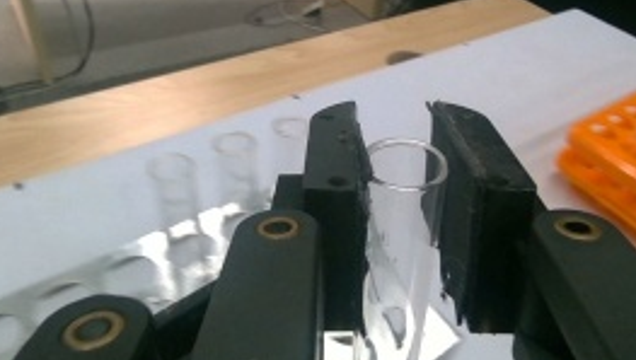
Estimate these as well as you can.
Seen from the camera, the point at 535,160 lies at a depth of 383 mm.
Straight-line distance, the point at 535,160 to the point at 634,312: 350 mm.
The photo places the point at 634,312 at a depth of 58 mm.
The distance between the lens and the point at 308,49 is 511 mm.
